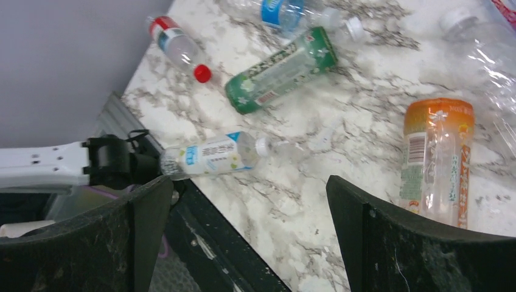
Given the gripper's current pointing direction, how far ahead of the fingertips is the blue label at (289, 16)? About 0.336 metres along the axis.
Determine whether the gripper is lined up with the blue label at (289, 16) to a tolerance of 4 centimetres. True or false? False.
